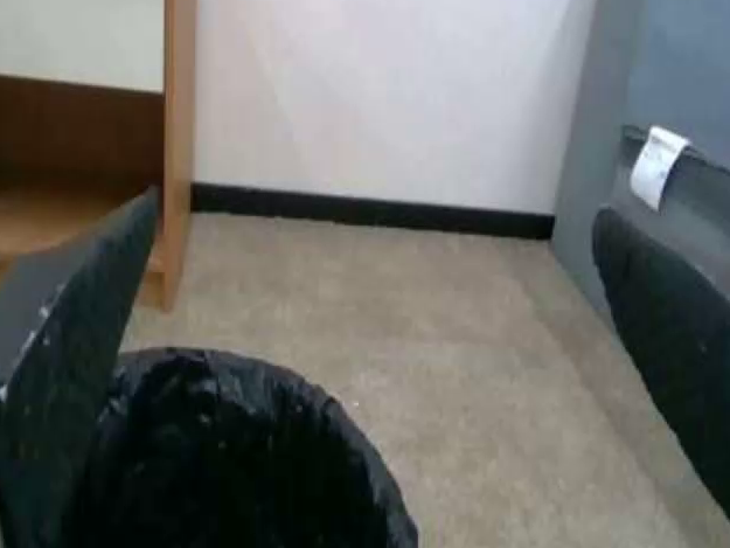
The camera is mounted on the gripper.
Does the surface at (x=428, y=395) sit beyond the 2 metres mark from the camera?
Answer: No
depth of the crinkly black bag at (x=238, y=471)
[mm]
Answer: 407 millimetres
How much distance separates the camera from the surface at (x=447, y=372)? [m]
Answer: 0.930 metres
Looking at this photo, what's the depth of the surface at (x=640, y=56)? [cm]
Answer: 110.5 centimetres
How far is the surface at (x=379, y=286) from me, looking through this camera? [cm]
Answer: 108.4 centimetres
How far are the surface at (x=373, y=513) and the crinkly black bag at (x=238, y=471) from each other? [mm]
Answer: 112 millimetres
